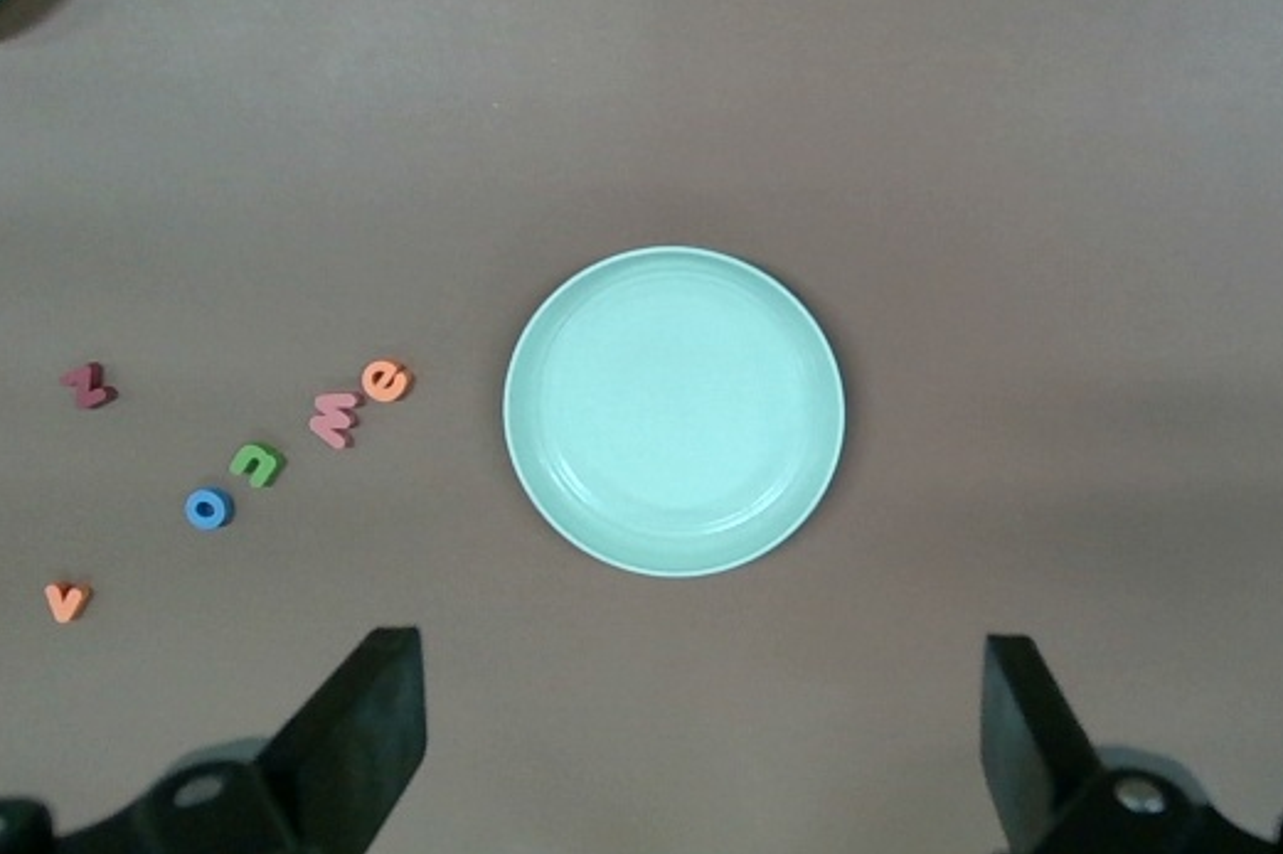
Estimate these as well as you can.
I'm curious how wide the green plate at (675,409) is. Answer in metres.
About 0.201 m.
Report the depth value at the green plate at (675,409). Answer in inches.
Around 22.7 in.
